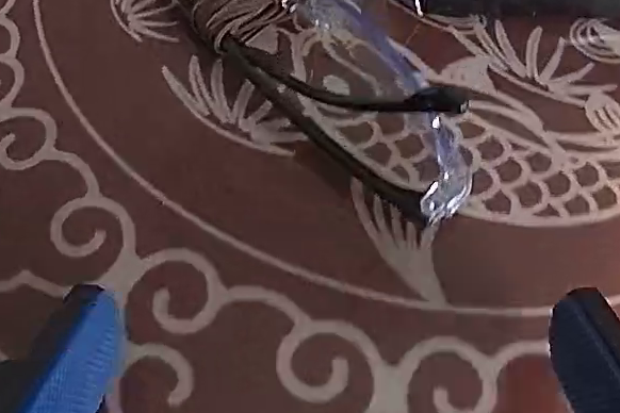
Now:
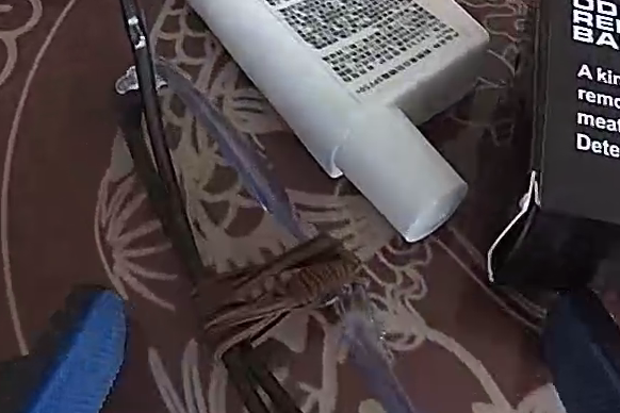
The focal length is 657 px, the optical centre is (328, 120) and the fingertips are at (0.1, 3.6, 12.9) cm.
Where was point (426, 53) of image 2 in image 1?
out of view
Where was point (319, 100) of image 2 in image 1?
out of view
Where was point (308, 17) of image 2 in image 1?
out of view
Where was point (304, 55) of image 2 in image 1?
out of view
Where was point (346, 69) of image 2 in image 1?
out of view
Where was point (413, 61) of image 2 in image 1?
out of view
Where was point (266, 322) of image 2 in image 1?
[247, 22]
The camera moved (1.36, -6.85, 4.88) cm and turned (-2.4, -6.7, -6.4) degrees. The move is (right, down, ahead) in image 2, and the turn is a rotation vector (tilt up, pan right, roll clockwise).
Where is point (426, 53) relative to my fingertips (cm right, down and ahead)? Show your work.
In image 1: out of view, so can't triangulate
Estimated depth ≈ 13.7 cm
Right of the camera = (x − centre x) × depth / focal length = (426 − 328) × 13.7 / 657 = 2.0 cm
Down from the camera = (y − centre y) × depth / focal length = (53 − 120) × 13.7 / 657 = -1.4 cm
From the fingertips = (right, down, depth) − fingertips = (2.0, -1.4, 13.7) − (0.1, 3.6, 12.9) = (1.9, -5.0, 0.8) cm
Would closing now pinch that exact spot? no
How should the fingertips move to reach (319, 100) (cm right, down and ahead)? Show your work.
In image 1: out of view, so can't triangulate
Estimated depth ≈ 13.5 cm
Right of the camera = (x − centre x) × depth / focal length = (319 − 328) × 13.5 / 657 = -0.2 cm
Down from the camera = (y − centre y) × depth / focal length = (100 − 120) × 13.5 / 657 = -0.4 cm
From the fingertips = (right, down, depth) − fingertips = (-0.2, -0.4, 13.5) − (0.1, 3.6, 12.9) = (-0.3, -4.0, 0.6) cm
Would closing now pinch that exact spot? no
